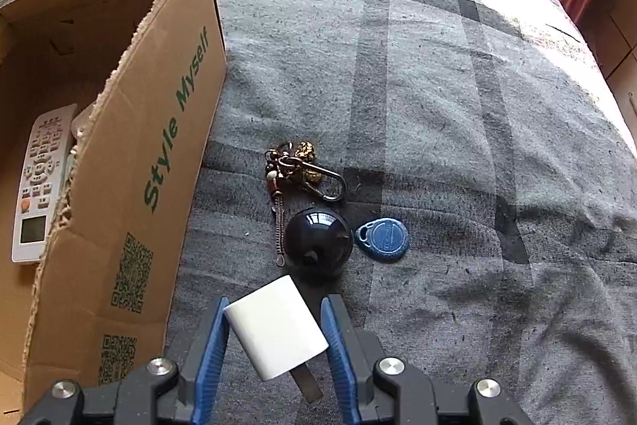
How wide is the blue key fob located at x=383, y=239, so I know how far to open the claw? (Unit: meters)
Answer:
Side to side, the width of the blue key fob located at x=383, y=239 is about 0.032 m.
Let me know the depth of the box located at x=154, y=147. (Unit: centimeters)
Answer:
In camera coordinates, the box located at x=154, y=147 has a depth of 14.7 cm.
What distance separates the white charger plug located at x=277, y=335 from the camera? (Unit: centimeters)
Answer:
The depth of the white charger plug located at x=277, y=335 is 10.1 cm.
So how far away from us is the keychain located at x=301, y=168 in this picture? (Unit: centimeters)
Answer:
From the viewpoint of this photo, the keychain located at x=301, y=168 is 21.7 cm away.
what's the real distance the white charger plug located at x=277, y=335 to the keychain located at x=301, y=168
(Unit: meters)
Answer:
The distance of the white charger plug located at x=277, y=335 from the keychain located at x=301, y=168 is about 0.136 m.
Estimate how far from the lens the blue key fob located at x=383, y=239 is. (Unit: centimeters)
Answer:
From the viewpoint of this photo, the blue key fob located at x=383, y=239 is 19.8 cm away.
